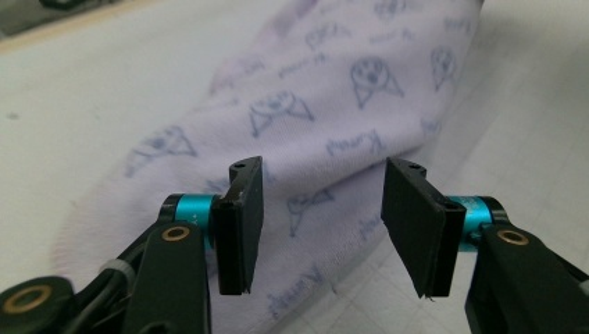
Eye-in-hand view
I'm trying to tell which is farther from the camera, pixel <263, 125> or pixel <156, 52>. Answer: pixel <156, 52>
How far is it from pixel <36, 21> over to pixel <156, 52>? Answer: 1944 millimetres
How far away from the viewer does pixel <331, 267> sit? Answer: 145 millimetres
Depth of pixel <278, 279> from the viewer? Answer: 141 millimetres
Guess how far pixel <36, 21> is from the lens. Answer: 1592 millimetres
